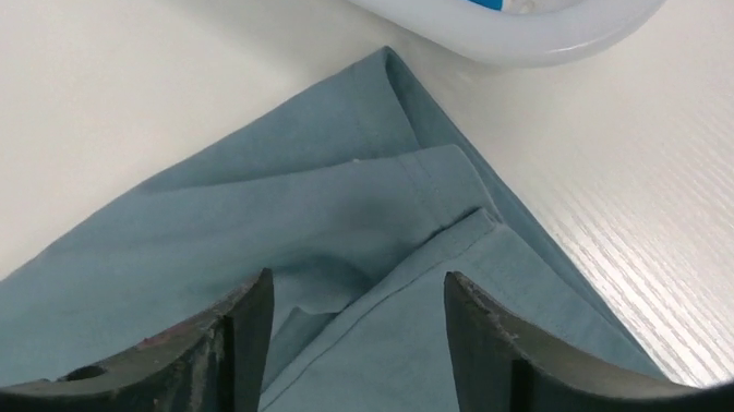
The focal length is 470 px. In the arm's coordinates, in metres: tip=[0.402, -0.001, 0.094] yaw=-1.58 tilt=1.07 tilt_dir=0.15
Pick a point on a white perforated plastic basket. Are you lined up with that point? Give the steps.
White perforated plastic basket: at (541, 35)
Going straight down, the gripper lands at: (401, 289)
Offset right in the image ≈ 0.055 m
Offset up in the image ≈ 0.060 m
Image right, in the arm's axes = (cos(yaw), sin(yaw)) = (cos(-1.58), sin(-1.58)) = (-0.009, -1.000)
Image up, in the arm's axes = (-sin(yaw), cos(yaw)) = (1.000, -0.009)
Move = offset right × image right + offset up × image up = 0.055 × (-0.009, -1.000) + 0.060 × (1.000, -0.009) = (0.060, -0.056) m
New position = tip + move = (0.402, -0.001) + (0.060, -0.056) = (0.462, -0.057) m
Distance to move = √(0.060² + (-0.056)²) = 0.082 m
Lined up (within 0.02 m)? 0.082 ≥ 0.02, so no
